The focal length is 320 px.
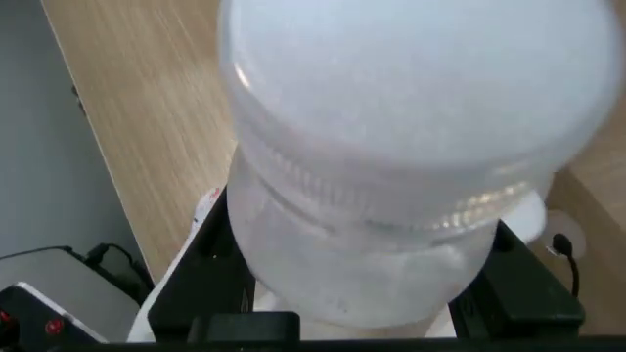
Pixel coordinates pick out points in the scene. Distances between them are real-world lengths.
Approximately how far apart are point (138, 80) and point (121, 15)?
0.103m

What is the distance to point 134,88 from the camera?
368 millimetres

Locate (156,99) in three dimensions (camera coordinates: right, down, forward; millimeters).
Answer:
(-177, -86, 366)

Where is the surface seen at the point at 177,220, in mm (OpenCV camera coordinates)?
(-135, 46, 321)

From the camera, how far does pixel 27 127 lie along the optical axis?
879 millimetres

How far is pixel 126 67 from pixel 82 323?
0.506m

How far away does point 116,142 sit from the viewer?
0.342 m

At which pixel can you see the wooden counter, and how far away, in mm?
[127,98], 362 mm

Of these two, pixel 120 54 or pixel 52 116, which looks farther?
pixel 52 116

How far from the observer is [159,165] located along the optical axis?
339 millimetres

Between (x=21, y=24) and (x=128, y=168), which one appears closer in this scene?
(x=128, y=168)

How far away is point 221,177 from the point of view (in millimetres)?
341

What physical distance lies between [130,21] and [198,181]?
23.6cm

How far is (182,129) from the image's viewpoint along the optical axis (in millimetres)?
357

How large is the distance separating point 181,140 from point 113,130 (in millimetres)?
72

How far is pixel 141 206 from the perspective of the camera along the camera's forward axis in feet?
1.052

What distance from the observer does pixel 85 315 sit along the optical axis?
62.0 cm

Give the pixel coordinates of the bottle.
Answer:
(391, 147)
